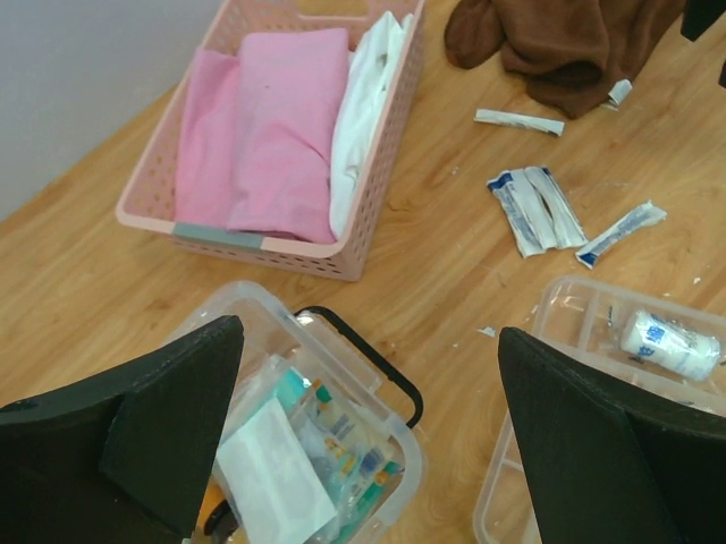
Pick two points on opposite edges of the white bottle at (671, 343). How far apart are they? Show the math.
Physical size ≈ 3.1 cm
Opposite edges: (663, 367), (679, 325)
Apparent size = √((679 − 663)² + (367 − 325)²) = 45 px
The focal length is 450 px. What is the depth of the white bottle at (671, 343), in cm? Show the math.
Distance from the camera = focal length × physical size ÷ apparent size = 450 × 3.1 ÷ 45 = 31.0 cm
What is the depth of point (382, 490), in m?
0.29
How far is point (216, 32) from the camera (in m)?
0.44
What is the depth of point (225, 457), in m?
0.31
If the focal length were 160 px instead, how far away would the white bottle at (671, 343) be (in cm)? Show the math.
Distance from the camera = focal length × physical size ÷ apparent size = 160 × 3.1 ÷ 45 = 11.0 cm
